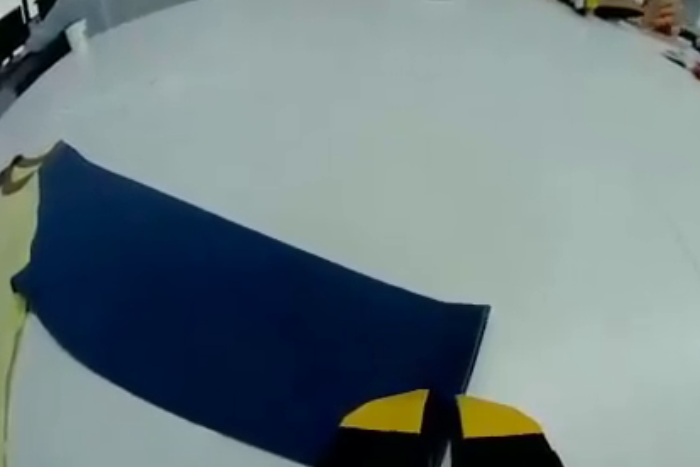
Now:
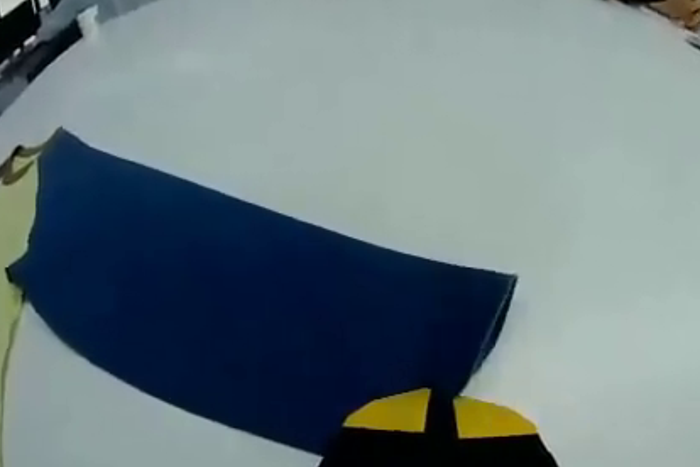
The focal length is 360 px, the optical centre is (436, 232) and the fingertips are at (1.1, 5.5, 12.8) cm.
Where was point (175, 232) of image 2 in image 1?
[169, 250]
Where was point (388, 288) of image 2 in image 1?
[368, 309]
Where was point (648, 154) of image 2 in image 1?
[619, 174]
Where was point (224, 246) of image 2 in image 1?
[215, 264]
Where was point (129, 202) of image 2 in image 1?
[124, 219]
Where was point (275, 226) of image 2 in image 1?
[263, 247]
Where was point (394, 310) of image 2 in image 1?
[375, 330]
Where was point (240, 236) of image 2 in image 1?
[231, 255]
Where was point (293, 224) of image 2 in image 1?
[279, 245]
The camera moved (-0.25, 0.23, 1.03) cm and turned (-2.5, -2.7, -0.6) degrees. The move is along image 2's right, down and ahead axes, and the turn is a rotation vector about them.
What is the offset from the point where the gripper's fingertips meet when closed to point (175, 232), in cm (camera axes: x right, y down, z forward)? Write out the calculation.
In image 1: (169, 250)
Lens distortion: too large to triangulate
Estimated depth: about 13.9 cm
Right of the camera: about -12.6 cm
Down from the camera: about 0.0 cm
From the fingertips = (right, down, depth) - fingertips = (-12.6, 0.0, 13.9) - (1.1, 5.5, 12.8) = (-13.7, -5.5, 1.1) cm
Between the fingers? no
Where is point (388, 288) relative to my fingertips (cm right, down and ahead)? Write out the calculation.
In image 1: (368, 309)
Lens distortion: small
Corrected for the turn = (368, 309) rotated by (2.5, 2.7, 0.6) degrees = (385, 292)
Disparity in y = 292 - 288 = 4 px, too small to triangulate
Estimated depth: about 13.8 cm
Right of the camera = (x - centre x) * depth / focal length = (388 - 436) * 13.8 / 360 = -1.8 cm
Down from the camera = (y - centre y) * depth / focal length = (288 - 232) * 13.8 / 360 = 2.1 cm
From the fingertips = (right, down, depth) - fingertips = (-1.8, 2.1, 13.8) - (1.1, 5.5, 12.8) = (-2.9, -3.4, 1.0) cm
Between the fingers? no
